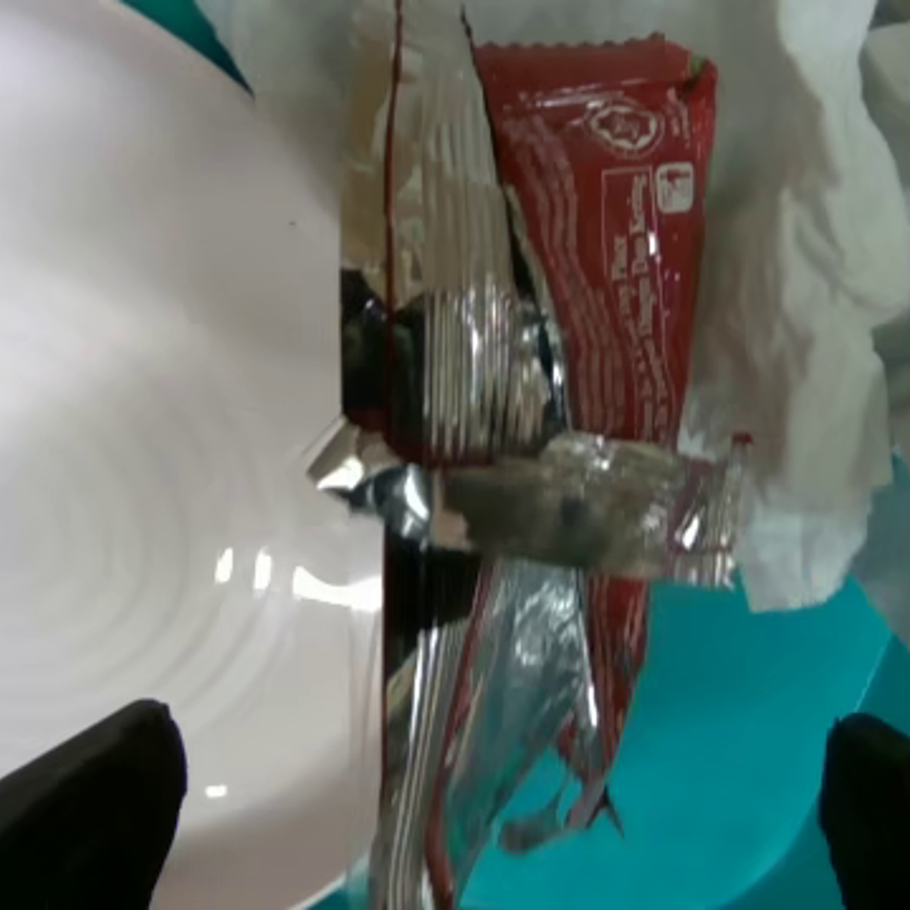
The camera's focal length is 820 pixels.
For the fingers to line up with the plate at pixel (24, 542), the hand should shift three inches to the left.
